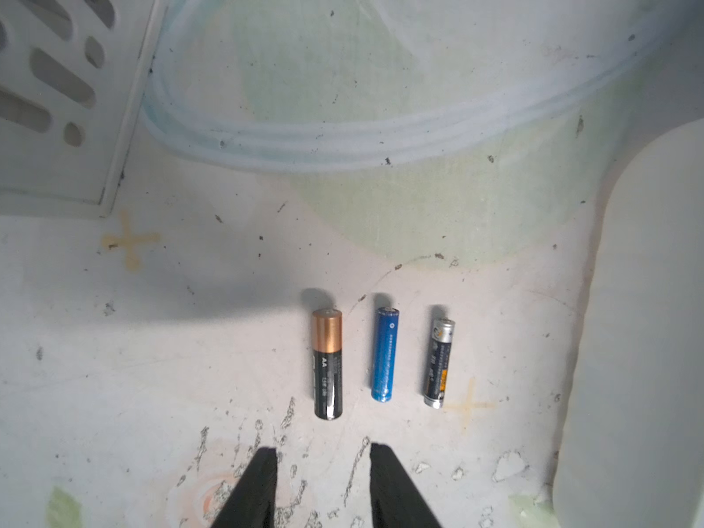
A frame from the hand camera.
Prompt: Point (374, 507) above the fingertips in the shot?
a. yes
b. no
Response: b

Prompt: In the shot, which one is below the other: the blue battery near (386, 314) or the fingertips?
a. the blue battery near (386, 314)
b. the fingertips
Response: b

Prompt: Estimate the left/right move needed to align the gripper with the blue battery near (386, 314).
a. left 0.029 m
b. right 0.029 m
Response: b

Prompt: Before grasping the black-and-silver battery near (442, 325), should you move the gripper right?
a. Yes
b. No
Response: a

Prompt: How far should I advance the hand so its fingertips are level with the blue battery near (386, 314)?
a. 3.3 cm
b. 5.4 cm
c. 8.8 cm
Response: b

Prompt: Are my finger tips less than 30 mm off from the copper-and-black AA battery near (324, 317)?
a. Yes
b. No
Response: b

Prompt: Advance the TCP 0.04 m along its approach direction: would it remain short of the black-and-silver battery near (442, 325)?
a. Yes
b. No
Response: a

